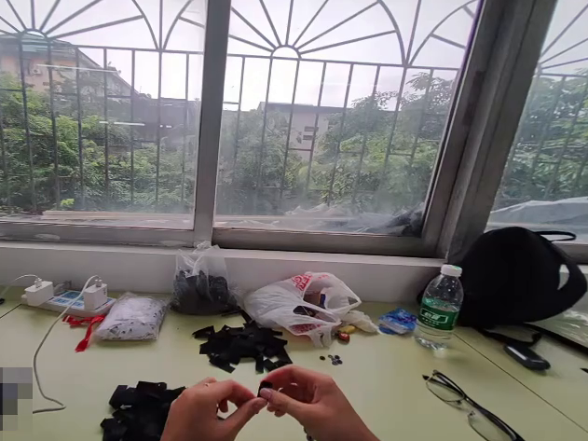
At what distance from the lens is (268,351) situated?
57.7 cm

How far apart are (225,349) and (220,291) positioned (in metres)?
0.165

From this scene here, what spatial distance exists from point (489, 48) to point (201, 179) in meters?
0.815

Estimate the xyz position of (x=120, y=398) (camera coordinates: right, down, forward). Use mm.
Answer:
(-254, 346, 408)

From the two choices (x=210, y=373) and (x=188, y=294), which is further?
(x=188, y=294)

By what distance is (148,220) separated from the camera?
108.4 centimetres

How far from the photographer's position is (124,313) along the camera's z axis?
0.561 metres

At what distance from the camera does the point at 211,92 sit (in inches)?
25.69

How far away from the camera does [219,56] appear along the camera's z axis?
62.1cm

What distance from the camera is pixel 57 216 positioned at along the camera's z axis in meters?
0.952

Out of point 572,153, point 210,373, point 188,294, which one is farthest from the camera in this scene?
point 572,153

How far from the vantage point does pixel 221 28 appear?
601mm

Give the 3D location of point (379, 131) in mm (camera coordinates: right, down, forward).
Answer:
(891, -1289, 3346)

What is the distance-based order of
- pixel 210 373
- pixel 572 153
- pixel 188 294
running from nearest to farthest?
pixel 210 373, pixel 188 294, pixel 572 153

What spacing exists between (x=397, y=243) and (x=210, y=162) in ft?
2.148

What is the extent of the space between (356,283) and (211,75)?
811 mm

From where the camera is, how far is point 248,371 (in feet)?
1.704

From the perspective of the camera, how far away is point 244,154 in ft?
21.508

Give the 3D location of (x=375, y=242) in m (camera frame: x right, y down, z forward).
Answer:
(0.241, 0.087, 0.985)

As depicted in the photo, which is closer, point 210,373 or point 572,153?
point 210,373

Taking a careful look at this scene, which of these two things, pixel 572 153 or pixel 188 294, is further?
pixel 572 153

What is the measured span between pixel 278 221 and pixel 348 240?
0.270 meters

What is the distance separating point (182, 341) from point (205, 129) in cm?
62.9
